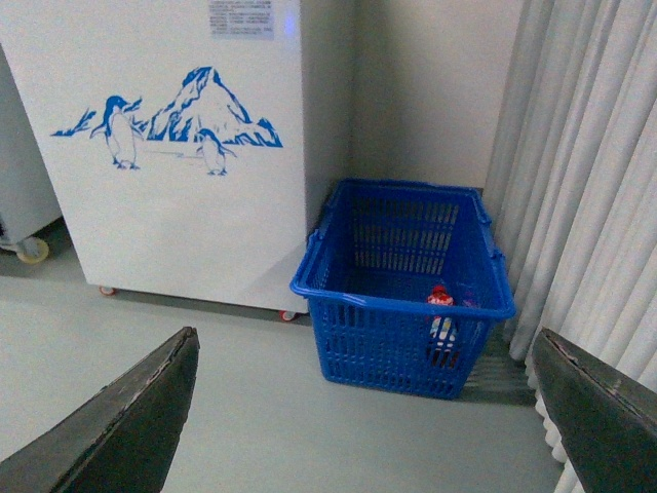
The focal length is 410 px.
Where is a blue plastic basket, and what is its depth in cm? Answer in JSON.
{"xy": [391, 240], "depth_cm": 102.4}
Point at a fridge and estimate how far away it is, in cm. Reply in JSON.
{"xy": [190, 118], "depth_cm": 67.8}
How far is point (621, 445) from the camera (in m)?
0.074
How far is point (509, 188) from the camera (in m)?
0.886
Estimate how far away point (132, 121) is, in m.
0.698
